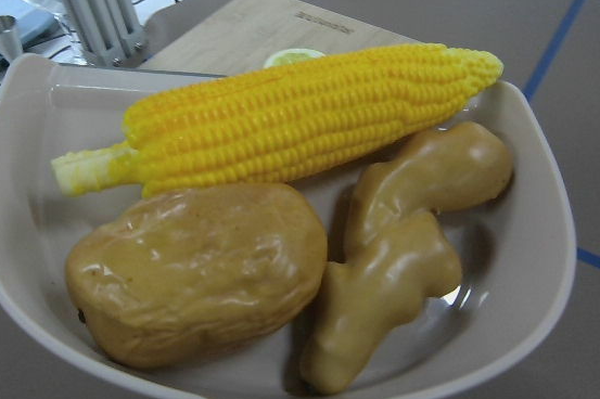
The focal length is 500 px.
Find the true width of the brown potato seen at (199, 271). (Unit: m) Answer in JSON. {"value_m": 0.054}
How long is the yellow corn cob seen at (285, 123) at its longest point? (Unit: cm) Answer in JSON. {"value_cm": 19.5}
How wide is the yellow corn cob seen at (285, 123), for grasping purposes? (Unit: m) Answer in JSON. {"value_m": 0.045}
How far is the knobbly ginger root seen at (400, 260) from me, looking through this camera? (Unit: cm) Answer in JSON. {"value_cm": 18.1}
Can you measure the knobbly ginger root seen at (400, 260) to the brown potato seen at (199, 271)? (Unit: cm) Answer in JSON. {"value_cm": 7.5}
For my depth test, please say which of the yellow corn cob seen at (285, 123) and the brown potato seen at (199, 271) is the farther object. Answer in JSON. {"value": "yellow corn cob"}
